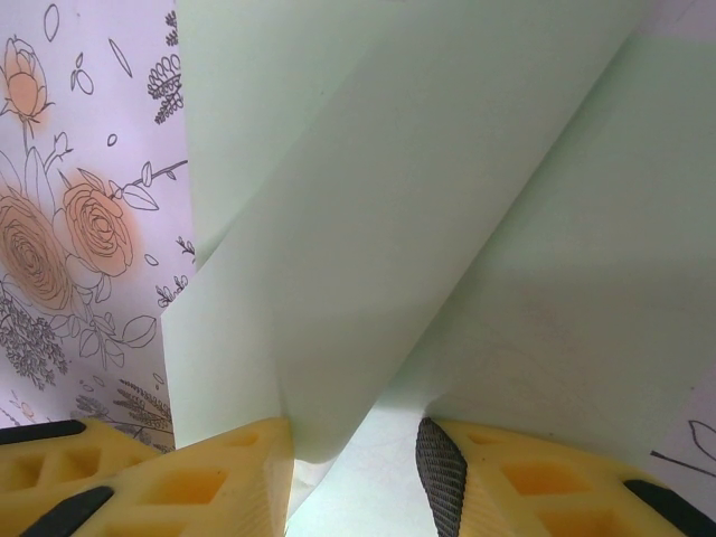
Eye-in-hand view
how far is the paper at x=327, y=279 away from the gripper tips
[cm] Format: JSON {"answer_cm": 3.7}
